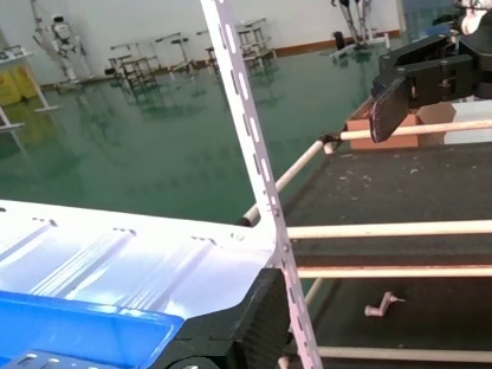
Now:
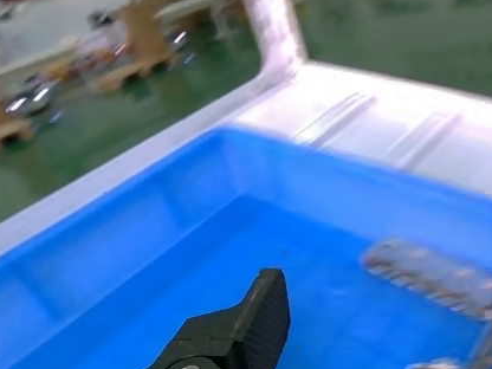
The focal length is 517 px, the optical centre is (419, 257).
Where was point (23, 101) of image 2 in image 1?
out of view
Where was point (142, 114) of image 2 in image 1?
out of view
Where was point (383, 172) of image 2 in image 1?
[8, 295]
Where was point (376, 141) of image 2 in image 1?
[46, 263]
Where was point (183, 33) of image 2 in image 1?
out of view
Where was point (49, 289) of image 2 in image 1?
out of view
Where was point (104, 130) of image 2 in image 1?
out of view
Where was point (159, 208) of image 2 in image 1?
out of view
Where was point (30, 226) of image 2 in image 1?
out of view
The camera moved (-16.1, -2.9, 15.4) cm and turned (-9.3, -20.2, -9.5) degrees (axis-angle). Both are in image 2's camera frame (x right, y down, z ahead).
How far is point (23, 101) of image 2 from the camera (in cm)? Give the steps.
In image 1: out of view, so can't triangulate
Depth ≈ 369.7 cm
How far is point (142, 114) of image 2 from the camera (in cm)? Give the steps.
In image 1: out of view, so can't triangulate
Depth ≈ 361.3 cm
